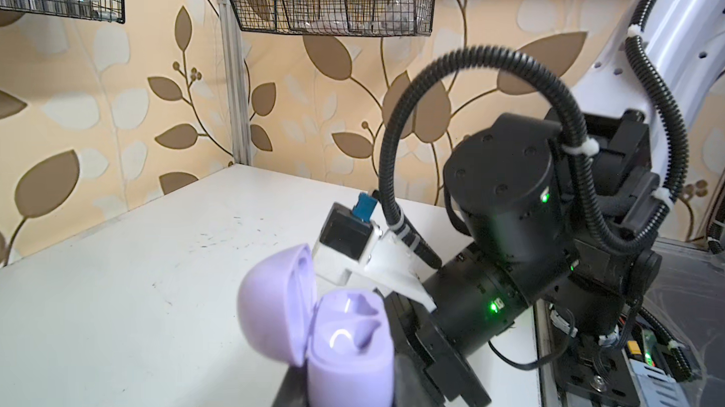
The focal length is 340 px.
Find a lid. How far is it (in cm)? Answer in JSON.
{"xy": [277, 292], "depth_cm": 8.1}
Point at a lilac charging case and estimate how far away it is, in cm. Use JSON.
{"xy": [320, 338], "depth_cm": 7.8}
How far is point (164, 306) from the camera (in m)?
0.42
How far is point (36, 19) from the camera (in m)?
0.49
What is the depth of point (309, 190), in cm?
73.8
